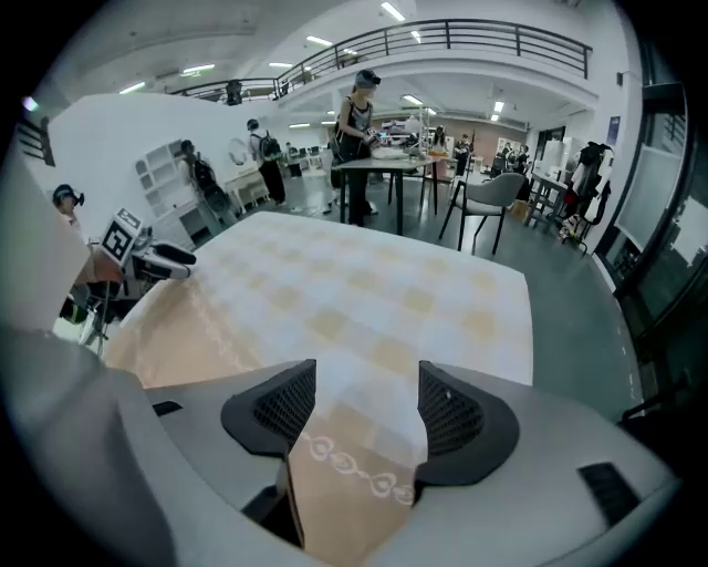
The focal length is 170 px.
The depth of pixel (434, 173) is 1.71 meters.
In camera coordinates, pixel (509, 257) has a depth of 1.40 meters.
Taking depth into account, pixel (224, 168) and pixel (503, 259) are 4.79 meters apart.
